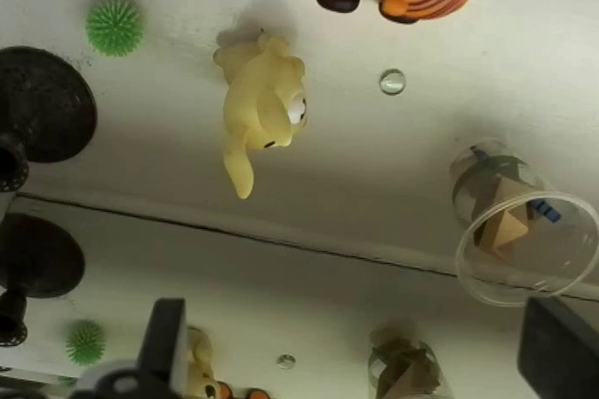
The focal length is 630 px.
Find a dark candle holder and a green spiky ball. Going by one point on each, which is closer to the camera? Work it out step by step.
Dark candle holder: at (35, 114), depth ≈ 47.6 cm
Green spiky ball: at (115, 24), depth ≈ 41.9 cm
Depths: 41.9 < 47.6
Closer to the camera: green spiky ball
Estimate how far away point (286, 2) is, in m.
0.432
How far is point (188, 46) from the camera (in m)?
0.453
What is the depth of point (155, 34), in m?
0.449
